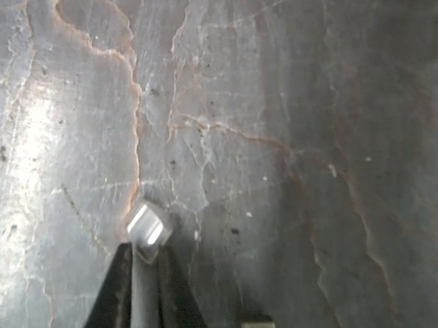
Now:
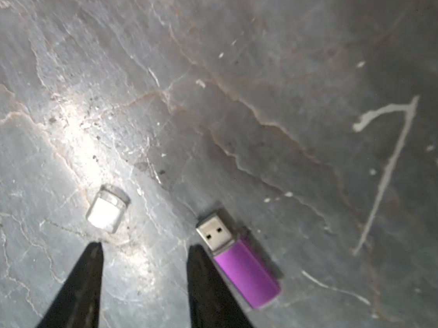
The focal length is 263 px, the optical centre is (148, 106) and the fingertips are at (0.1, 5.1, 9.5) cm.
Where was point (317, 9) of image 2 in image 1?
out of view
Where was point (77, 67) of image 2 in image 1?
[220, 62]
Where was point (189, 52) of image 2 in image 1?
[339, 133]
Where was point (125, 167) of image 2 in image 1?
[199, 198]
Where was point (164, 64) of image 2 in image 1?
[309, 126]
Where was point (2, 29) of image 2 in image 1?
out of view
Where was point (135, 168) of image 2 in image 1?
[209, 207]
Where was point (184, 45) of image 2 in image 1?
[339, 124]
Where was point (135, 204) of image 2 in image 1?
[181, 246]
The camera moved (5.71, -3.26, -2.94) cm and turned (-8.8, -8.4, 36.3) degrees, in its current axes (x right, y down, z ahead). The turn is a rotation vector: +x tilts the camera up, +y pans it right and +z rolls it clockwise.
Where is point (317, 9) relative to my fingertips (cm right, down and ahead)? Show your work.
Match in image 1: out of view, so can't triangulate
Estimated depth ≈ 10.8 cm
Right of the camera ≈ 7.0 cm
Down from the camera ≈ -3.8 cm
Offset = (right, down, depth) - fingertips = (7.0, -3.8, 10.8) - (0.1, 5.1, 9.5) = (6.9, -8.9, 1.3) cm
Between the fingers? no
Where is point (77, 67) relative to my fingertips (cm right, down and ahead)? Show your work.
Match in image 1: (220, 62)
Lens distortion: small
Without the rotation = (220, 62) rotated by (8.8, 8.4, -36.3) degrees = (208, -32)
Disparity in x = 208 - 77 = 131 px
Pixels from centre = 208 - 148 = 60 px
Depth = (focal length · move right - pixels from centre · move ahead) / disparity = (263 · 5.71 - 60 · (-2.94)) / 131 = (1501.73 - (-176.4)) / 131 = 1678.13 / 131 = 12.8 cm
Right of the camera = (x - centre x) · depth / focal length = (77 - 148) · 12.8 / 263 = -3.5 cm
Down from the camera = (y - centre y) · depth / focal length = (67 - 106) · 12.8 / 263 = -1.9 cm
Offset = (right, down, depth) - fingertips = (-3.5, -1.9, 12.8) - (0.1, 5.1, 9.5) = (-3.6, -7.0, 3.3) cm
Between the fingers? no
